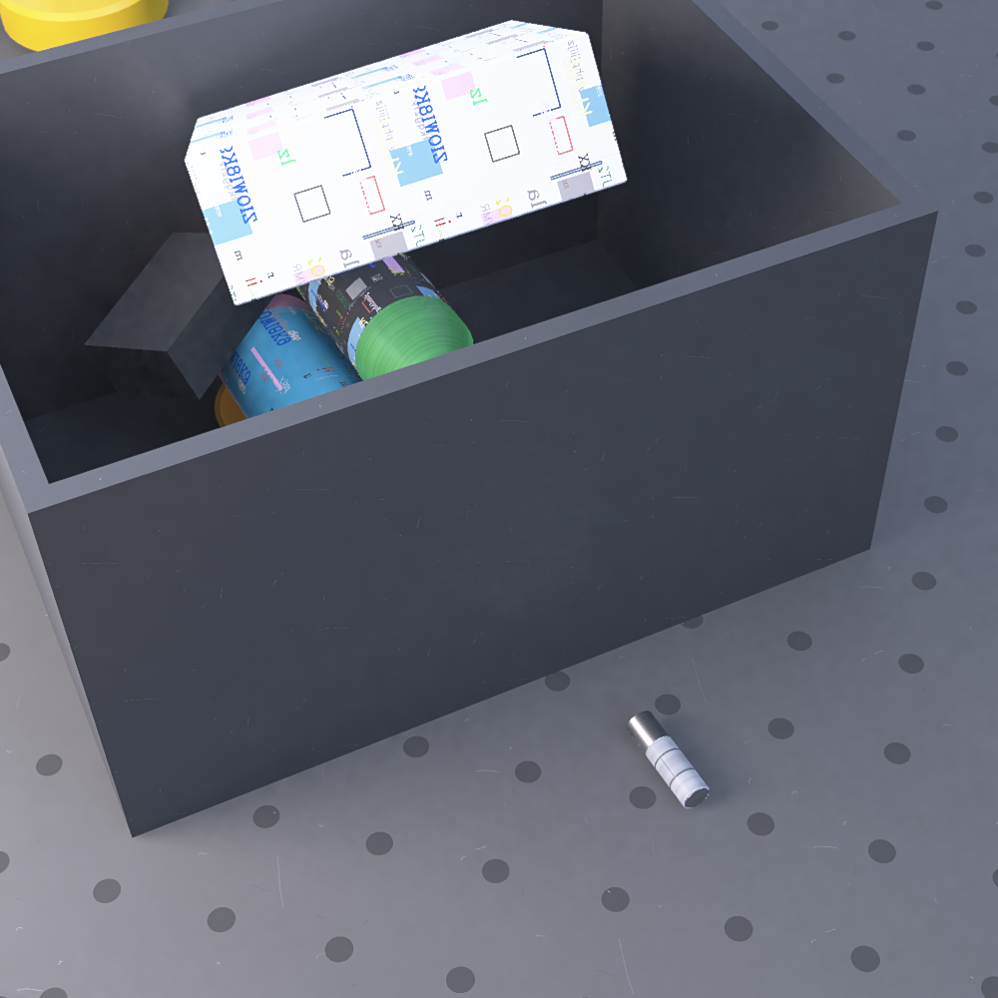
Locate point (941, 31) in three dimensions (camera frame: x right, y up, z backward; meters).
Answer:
(0.315, 0.333, -1.245)

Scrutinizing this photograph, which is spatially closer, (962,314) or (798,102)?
(798,102)

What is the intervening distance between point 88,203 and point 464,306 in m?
0.240

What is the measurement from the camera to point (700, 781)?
80.1 cm

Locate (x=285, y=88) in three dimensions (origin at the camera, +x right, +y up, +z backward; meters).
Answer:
(-0.111, 0.215, -0.915)

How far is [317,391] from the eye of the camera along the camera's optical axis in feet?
2.783

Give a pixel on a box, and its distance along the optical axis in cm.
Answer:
(401, 155), 70.9 cm

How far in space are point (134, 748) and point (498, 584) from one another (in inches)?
6.94

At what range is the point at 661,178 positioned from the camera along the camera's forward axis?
0.973 m

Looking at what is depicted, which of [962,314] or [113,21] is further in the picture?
[113,21]

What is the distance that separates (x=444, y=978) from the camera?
751mm

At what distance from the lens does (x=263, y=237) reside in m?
0.710

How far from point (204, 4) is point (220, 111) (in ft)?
1.390

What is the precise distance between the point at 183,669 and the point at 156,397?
0.297m

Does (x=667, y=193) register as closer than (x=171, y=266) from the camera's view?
No

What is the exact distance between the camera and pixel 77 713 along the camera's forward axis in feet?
2.794

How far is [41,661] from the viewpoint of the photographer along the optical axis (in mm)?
874

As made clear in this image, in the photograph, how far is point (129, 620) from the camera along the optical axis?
70.4 cm
